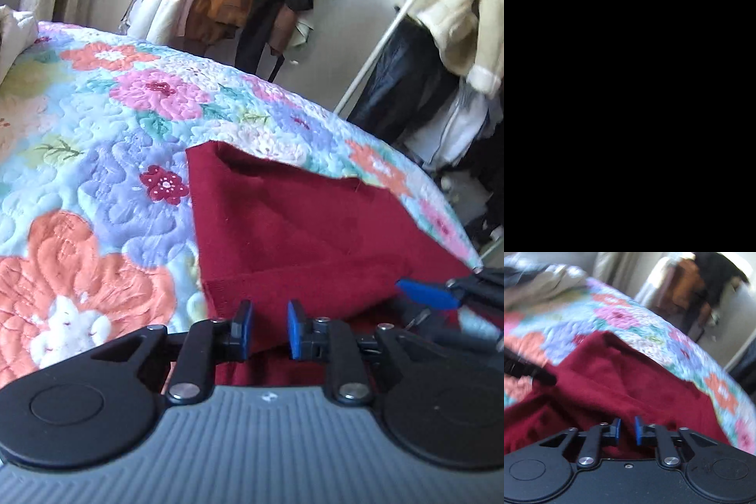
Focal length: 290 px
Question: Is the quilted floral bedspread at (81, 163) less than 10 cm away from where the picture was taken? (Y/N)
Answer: N.

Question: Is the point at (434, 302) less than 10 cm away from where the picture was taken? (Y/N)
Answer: N.

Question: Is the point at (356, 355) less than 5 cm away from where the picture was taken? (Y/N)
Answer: N.

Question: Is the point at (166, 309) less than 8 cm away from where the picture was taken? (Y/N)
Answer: N.

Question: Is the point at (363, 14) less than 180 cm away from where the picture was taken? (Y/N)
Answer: Y.

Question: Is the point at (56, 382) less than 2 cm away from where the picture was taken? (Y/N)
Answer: N.

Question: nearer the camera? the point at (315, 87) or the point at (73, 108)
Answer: Of the point at (315, 87) and the point at (73, 108), the one in front from the camera's view is the point at (73, 108).

